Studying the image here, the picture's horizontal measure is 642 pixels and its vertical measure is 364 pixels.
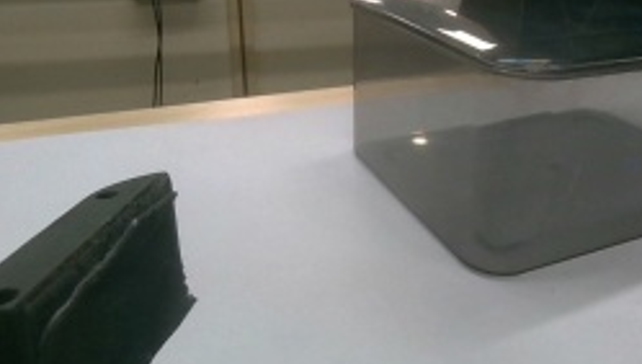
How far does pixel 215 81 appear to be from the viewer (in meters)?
1.534

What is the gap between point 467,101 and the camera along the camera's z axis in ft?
0.760

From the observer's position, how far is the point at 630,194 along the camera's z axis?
0.844 ft

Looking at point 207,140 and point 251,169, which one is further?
point 207,140

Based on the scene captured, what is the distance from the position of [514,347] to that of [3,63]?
4.623 feet

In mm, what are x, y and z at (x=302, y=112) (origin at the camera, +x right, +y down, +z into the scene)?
(-13, -54, 432)

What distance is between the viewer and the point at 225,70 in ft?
5.027

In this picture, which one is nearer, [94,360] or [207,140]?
[94,360]

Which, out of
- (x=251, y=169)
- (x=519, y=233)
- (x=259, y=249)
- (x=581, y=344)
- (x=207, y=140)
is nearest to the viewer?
(x=581, y=344)

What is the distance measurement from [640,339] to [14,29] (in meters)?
1.419

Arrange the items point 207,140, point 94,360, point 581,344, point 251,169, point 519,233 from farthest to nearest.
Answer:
point 207,140 → point 251,169 → point 519,233 → point 581,344 → point 94,360

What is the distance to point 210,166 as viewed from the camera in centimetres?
35.6

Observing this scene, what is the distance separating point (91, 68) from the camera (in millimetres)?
1398

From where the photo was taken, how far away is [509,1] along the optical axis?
0.298 m

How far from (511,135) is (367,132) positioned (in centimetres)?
13.2

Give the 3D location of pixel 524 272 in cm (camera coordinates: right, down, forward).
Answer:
(9.6, 4.2, 25.6)

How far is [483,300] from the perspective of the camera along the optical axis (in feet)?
0.785

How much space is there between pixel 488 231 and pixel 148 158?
224mm

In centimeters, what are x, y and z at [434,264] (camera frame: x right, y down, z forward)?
(5.4, 3.9, 26.3)

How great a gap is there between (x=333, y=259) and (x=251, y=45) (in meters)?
1.348

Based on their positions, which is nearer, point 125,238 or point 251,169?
point 125,238

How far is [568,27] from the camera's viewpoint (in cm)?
24.5

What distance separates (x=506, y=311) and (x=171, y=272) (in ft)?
0.586
